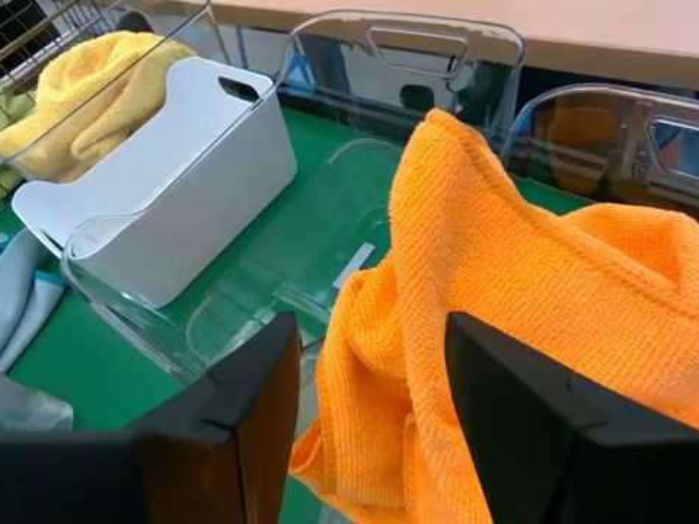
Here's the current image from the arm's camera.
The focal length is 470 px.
Estimate the distance between the camera and point (373, 433).
7.2 inches
How far is point (8, 351) beyond point (590, 481) as seen from the camera?
12.0 inches
What distance is point (522, 304) from the camera at?
6.3 inches
Tell me whether point (187, 267) is closer to the camera than point (411, 267).
nope
How far does point (187, 267) sit from point (590, 481)?
13.0 inches
I want to know how far point (53, 101) is from the camera.
15.4 inches
